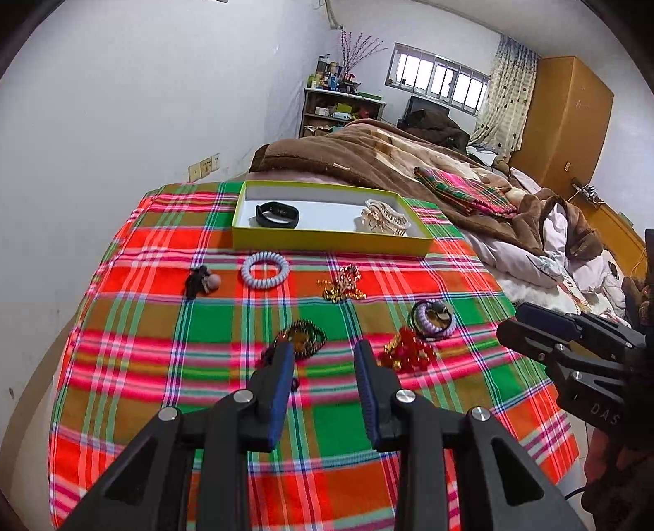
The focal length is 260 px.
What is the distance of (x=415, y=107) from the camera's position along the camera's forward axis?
2.067 m

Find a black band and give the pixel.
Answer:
[278,215]

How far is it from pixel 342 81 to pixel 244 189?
226.0 cm

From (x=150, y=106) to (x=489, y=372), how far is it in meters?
1.184

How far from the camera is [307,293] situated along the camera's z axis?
10.63 inches

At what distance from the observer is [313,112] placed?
2.108 metres

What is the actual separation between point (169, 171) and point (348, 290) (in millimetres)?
1039

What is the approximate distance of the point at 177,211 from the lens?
35.1cm

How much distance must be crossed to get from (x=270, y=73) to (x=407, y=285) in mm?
1732

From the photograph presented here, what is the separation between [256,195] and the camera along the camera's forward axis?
1.340ft

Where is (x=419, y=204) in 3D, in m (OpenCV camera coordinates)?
(0.202, -0.136, 0.520)

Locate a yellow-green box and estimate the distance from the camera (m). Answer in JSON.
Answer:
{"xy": [327, 240], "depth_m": 0.316}

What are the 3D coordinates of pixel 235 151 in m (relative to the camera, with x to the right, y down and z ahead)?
(-0.544, -0.693, 1.360)

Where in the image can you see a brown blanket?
(389, 155)

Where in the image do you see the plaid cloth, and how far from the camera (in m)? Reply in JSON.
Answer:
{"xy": [202, 328], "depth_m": 0.212}

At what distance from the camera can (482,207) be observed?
2.228ft

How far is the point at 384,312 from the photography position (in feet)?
0.874

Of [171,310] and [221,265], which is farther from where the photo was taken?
[221,265]

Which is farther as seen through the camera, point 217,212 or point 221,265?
point 217,212

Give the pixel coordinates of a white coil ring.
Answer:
(264, 271)

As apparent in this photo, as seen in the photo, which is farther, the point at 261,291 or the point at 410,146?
the point at 410,146

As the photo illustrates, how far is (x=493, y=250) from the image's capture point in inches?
22.50

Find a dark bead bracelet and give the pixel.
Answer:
[304, 335]
